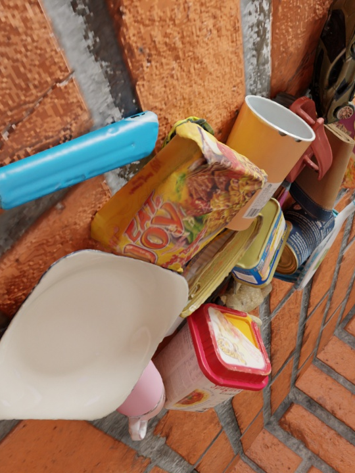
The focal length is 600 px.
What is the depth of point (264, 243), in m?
0.735
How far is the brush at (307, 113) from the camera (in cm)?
69.0
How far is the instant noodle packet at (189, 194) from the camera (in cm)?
50.9
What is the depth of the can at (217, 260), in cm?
67.7
